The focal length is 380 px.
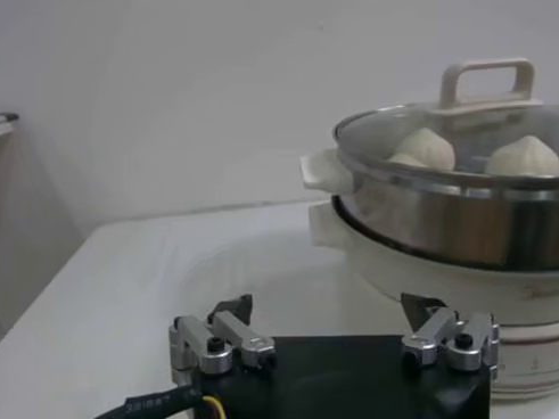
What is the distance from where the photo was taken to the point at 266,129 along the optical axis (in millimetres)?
725

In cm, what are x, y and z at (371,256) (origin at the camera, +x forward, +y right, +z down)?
(33.2, 8.4, 4.3)

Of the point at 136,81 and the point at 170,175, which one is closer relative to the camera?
the point at 136,81

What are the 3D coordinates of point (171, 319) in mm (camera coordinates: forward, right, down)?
(482, -135, 139)

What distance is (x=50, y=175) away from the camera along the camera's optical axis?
0.74 metres

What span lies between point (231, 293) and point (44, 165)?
18.78 inches

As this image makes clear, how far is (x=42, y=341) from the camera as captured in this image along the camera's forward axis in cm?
46.8

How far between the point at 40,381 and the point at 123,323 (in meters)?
0.10

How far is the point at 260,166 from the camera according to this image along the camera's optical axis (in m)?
0.76

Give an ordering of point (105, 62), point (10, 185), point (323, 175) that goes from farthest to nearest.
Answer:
point (10, 185) → point (105, 62) → point (323, 175)

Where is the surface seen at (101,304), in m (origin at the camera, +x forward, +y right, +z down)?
(0.523, -0.239, 0.129)

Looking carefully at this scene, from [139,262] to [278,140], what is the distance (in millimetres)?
334

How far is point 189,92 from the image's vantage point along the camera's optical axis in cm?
69.3

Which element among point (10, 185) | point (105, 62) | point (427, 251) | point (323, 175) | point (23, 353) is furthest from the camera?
point (10, 185)

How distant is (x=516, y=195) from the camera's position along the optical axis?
238mm

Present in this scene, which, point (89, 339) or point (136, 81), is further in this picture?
point (136, 81)

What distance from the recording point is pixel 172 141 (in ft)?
2.39

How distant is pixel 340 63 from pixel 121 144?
0.44 meters

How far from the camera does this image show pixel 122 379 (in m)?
0.40

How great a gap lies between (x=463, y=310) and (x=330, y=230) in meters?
0.14

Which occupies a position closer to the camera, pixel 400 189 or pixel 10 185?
pixel 400 189

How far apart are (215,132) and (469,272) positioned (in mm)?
561

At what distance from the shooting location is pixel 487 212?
24.7 centimetres
